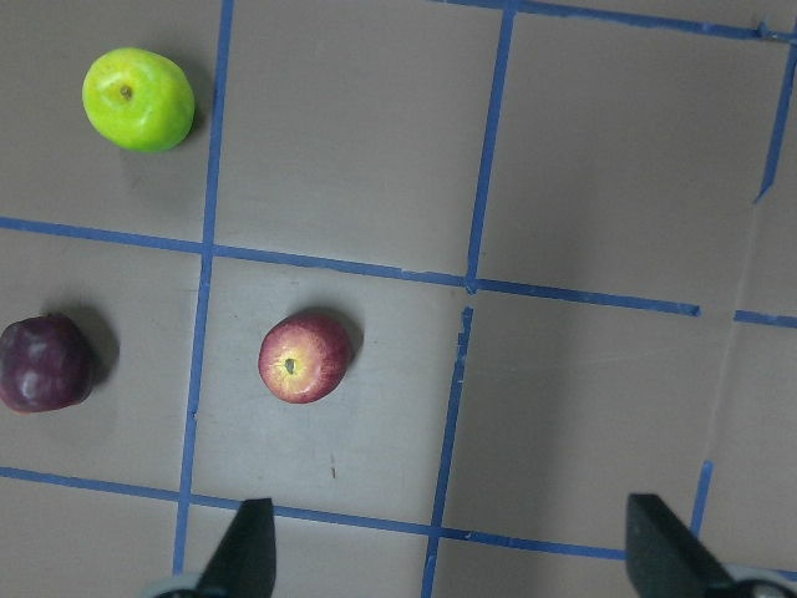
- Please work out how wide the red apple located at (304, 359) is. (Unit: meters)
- 0.08 m
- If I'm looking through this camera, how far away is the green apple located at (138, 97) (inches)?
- 17 in
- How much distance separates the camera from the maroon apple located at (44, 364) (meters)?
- 0.47 m
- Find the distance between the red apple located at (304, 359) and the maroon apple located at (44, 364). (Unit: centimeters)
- 22 cm
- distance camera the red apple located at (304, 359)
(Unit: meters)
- 0.47 m
